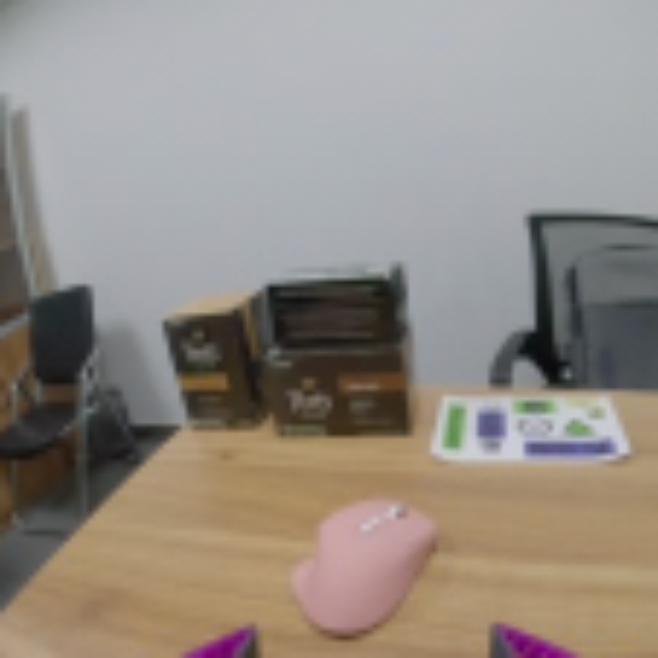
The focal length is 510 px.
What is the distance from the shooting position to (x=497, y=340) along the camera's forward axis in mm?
1714

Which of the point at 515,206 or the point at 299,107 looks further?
the point at 299,107

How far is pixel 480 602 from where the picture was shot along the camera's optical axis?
290 millimetres

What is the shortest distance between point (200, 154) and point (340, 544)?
180.3cm

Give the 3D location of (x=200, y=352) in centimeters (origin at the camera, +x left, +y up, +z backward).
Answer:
(14.7, -2.3, -57.4)

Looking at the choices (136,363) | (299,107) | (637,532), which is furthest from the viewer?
(136,363)

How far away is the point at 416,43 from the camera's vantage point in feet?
4.90

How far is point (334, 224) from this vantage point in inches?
69.97

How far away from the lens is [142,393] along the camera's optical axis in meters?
2.29

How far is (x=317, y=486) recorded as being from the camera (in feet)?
1.50

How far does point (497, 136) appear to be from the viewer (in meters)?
1.51

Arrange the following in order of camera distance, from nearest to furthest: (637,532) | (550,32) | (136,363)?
(637,532)
(550,32)
(136,363)

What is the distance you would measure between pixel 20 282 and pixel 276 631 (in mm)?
2283

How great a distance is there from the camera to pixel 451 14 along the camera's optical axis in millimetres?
1423

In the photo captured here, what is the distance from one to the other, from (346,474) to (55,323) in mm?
1861

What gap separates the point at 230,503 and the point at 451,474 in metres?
0.21

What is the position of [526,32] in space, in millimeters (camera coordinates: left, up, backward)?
(-606, 1020, -1364)

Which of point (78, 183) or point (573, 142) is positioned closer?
point (573, 142)

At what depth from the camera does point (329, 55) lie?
159.2cm

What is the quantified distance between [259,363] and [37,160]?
218.3cm

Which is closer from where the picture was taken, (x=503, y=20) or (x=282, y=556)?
(x=282, y=556)

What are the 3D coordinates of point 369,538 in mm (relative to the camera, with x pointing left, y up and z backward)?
(-27, -142, -328)

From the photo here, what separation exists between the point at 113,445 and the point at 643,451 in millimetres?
2298
